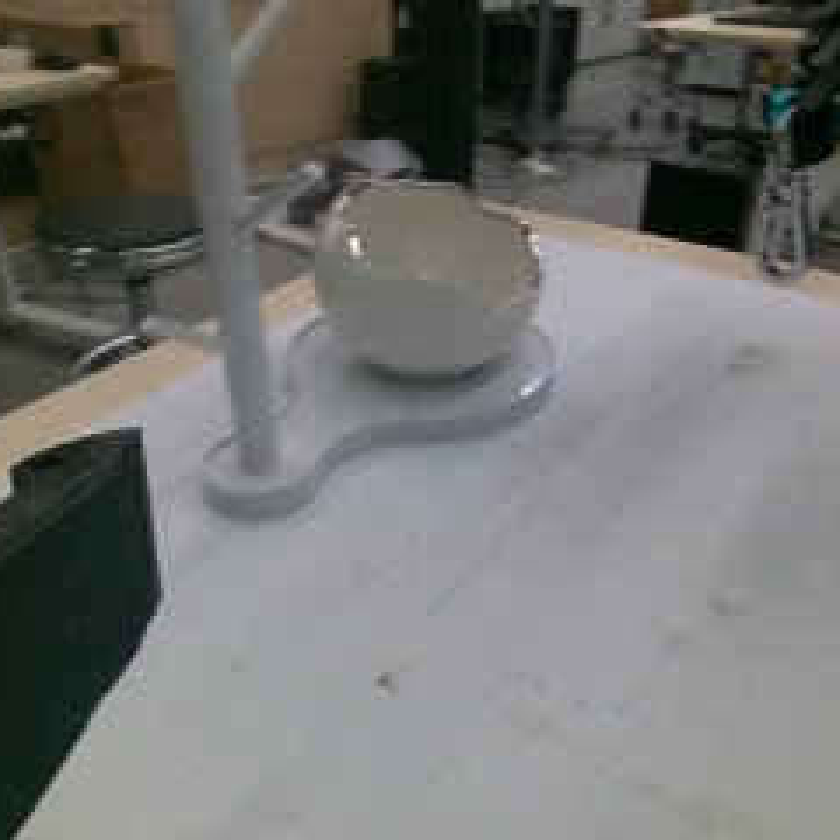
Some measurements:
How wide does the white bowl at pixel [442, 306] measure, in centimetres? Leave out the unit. 13.4
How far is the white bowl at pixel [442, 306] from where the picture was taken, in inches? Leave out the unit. 15.6
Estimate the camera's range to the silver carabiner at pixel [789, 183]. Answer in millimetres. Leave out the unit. 301
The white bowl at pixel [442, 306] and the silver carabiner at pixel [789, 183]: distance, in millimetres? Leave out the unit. 172
